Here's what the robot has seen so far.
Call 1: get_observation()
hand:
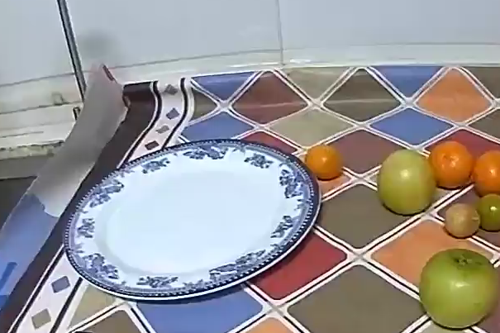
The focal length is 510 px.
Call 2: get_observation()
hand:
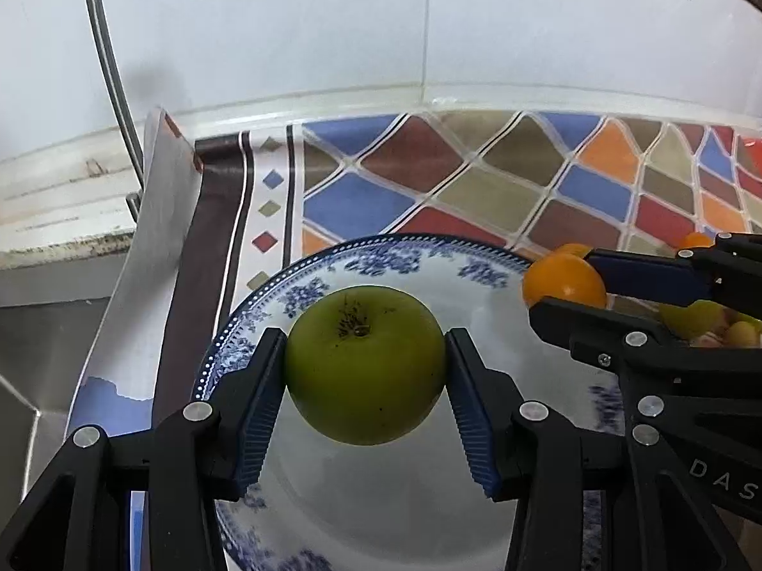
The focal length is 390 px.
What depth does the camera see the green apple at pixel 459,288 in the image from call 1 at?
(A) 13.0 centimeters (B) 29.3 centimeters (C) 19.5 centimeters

B

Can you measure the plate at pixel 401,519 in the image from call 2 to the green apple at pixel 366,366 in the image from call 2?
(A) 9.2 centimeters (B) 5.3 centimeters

A

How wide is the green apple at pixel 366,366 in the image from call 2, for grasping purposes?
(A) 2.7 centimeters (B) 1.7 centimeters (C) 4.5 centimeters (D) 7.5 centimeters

C

